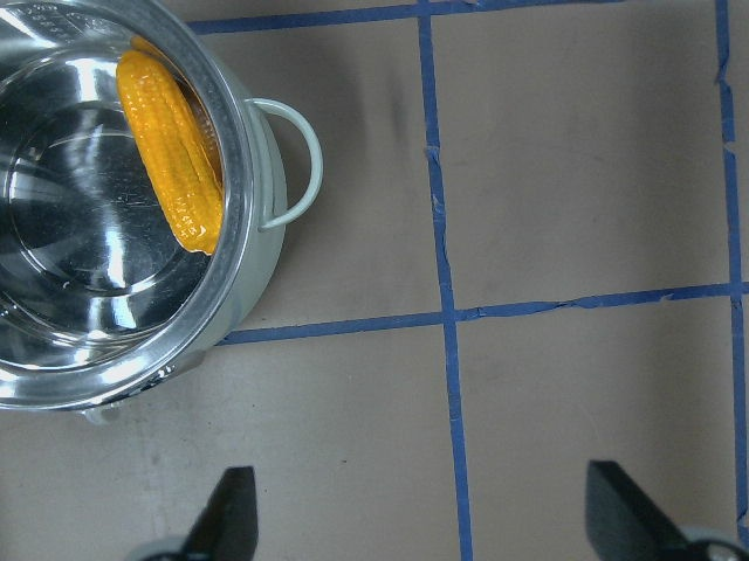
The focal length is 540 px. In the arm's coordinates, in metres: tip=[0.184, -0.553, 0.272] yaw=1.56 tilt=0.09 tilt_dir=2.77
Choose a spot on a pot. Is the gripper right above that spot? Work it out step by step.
Pot: pixel (110, 310)
Spot straight below the gripper: (383, 350)
Gap right in the picture ≈ -0.196 m
Gap up in the picture ≈ 0.038 m
Picture right, in the arm's axes = (cos(yaw), sin(yaw)) = (cos(1.56), sin(1.56)) = (0.011, 1.000)
Picture up, in the arm's axes = (-sin(yaw), cos(yaw)) = (-1.000, 0.011)
Move = gap right × picture right + gap up × picture up = -0.196 × (0.011, 1.000) + 0.038 × (-1.000, 0.011) = (-0.040, -0.196) m
Goal = tip + move = (0.184, -0.553) + (-0.040, -0.196) = (0.144, -0.749) m
Distance to move = √((-0.040)² + (-0.196)²) = 0.200 m
Lined up (within 0.02 m)? 0.200 ≥ 0.02, so no
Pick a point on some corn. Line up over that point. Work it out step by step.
Corn: pixel (172, 146)
Spot straight below the gripper: (383, 350)
Gap right in the picture ≈ -0.129 m
Gap up in the picture ≈ 0.140 m
Picture right, in the arm's axes = (cos(yaw), sin(yaw)) = (cos(1.56), sin(1.56)) = (0.011, 1.000)
Picture up, in the arm's axes = (-sin(yaw), cos(yaw)) = (-1.000, 0.011)
Move = gap right × picture right + gap up × picture up = -0.129 × (0.011, 1.000) + 0.140 × (-1.000, 0.011) = (-0.141, -0.127) m
Goal = tip + move = (0.184, -0.553) + (-0.141, -0.127) = (0.043, -0.680) m
Distance to move = √((-0.141)² + (-0.127)²) = 0.190 m
Lined up before the move (within 0.02 m)? 0.190 ≥ 0.02, so no
